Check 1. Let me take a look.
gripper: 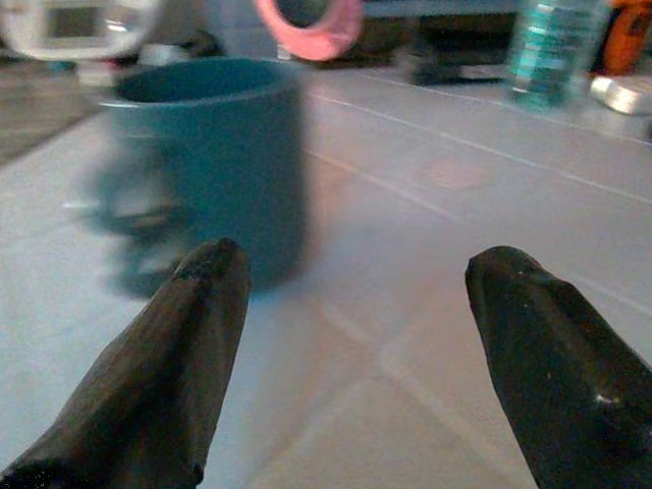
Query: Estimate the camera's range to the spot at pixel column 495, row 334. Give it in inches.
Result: about 3.4 inches
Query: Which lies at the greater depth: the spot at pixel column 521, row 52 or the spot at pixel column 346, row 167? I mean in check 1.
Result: the spot at pixel column 521, row 52
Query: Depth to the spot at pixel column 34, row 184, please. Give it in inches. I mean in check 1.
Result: about 11.7 inches
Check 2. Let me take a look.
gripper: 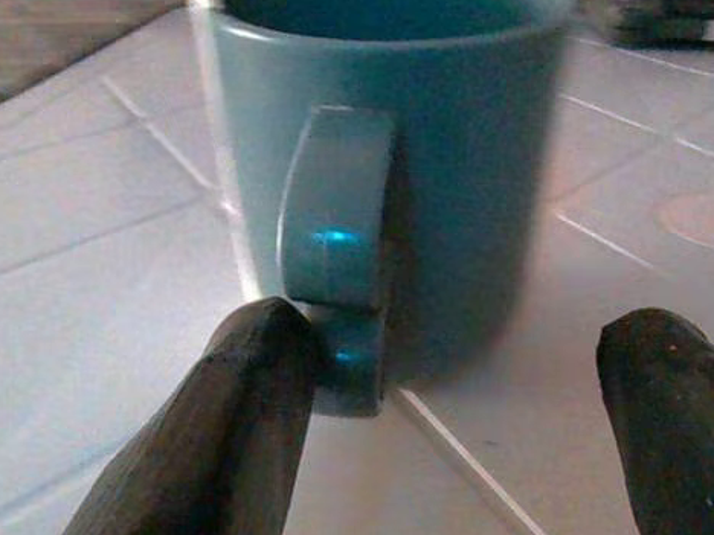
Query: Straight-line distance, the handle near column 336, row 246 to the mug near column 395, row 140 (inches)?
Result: about 1.0 inches
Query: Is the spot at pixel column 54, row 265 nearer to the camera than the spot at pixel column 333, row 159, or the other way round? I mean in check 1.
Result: the spot at pixel column 54, row 265
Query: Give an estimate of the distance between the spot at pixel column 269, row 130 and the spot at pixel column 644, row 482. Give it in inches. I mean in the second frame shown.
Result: about 3.3 inches
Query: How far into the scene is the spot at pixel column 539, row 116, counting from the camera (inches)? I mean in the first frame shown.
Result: about 14.5 inches
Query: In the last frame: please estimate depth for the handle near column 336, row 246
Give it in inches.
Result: about 3.5 inches
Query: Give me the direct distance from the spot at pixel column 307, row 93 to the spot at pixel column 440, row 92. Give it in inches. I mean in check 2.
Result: about 0.9 inches
